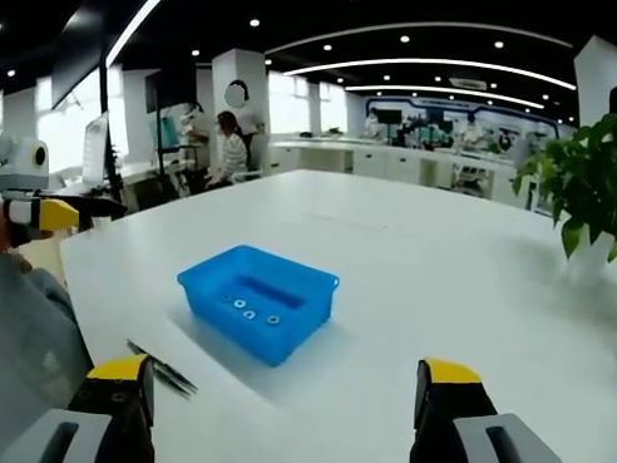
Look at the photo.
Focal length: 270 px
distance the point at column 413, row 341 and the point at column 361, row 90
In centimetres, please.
646.2 centimetres.

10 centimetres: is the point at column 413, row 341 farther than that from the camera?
Yes.

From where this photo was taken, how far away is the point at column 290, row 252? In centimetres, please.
48.0 centimetres.

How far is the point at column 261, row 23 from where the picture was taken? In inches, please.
114.8 inches.

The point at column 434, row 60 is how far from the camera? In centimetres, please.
375.6 centimetres.

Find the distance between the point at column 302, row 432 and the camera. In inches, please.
6.8 inches.

